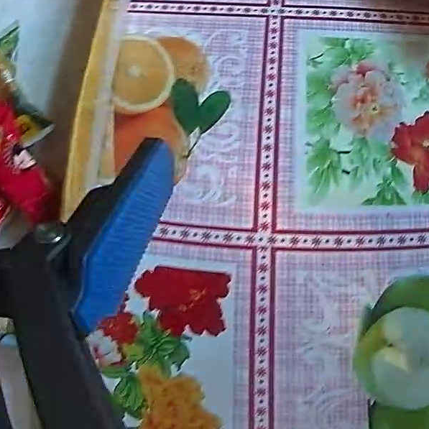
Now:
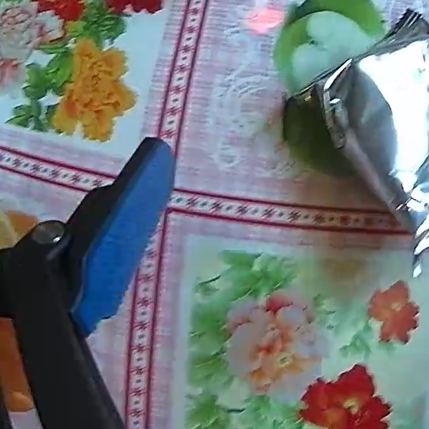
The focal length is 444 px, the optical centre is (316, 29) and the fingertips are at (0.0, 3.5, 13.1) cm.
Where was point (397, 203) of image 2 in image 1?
out of view
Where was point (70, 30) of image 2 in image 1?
out of view
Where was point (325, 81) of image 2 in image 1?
out of view
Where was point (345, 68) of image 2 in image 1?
out of view
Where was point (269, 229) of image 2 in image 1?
[352, 23]
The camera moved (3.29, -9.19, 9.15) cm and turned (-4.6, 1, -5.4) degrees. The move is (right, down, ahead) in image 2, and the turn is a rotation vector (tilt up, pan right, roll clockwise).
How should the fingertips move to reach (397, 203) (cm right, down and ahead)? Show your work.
Match in image 1: out of view, so can't triangulate
Depth ≈ 13.6 cm
Right of the camera ≈ 2.7 cm
Down from the camera ≈ 5.7 cm
From the fingertips = (right, down, depth) - fingertips = (2.7, 5.7, 13.6) - (0.0, 3.5, 13.1) = (2.7, 2.2, 0.5) cm
Between the fingers? no
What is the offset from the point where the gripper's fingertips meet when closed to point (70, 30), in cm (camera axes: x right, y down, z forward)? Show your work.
Match in image 1: out of view, so can't triangulate
Depth ≈ 17.3 cm
Right of the camera ≈ -10.7 cm
Down from the camera ≈ 0.0 cm
From the fingertips = (right, down, depth) - fingertips = (-10.7, 0.0, 17.3) - (0.0, 3.5, 13.1) = (-10.7, -3.5, 4.2) cm
Between the fingers? no
